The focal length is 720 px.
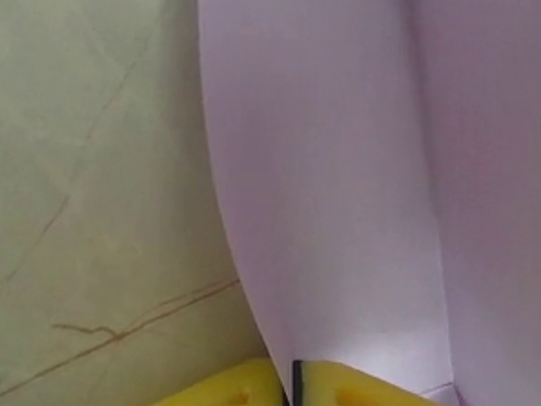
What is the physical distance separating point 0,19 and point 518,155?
0.064 metres

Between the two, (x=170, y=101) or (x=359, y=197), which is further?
(x=359, y=197)

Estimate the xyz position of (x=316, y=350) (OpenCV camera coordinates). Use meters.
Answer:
(0.006, 0.020, 0.099)

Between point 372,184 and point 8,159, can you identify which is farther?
point 372,184

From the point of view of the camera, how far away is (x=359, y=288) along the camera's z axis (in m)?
0.100

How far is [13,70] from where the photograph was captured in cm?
6.4

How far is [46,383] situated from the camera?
77 mm

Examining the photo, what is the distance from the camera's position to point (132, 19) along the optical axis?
68 mm

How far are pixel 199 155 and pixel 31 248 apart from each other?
0.065 ft

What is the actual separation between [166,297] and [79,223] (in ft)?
0.050

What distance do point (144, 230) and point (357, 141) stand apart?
0.099 feet

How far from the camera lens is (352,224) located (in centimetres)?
9.5

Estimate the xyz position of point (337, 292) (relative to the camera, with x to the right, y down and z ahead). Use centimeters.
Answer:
(0.9, 1.2, 9.8)

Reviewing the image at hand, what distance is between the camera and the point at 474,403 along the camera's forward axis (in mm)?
118

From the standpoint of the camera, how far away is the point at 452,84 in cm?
9.2

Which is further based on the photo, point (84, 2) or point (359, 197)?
point (359, 197)

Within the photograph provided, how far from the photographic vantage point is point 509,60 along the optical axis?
3.35 inches

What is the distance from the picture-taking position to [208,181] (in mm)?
81

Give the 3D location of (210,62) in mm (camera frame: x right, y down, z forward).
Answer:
(-6, -15, 75)

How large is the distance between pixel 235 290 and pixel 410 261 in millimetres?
29

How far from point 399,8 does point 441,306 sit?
48 millimetres
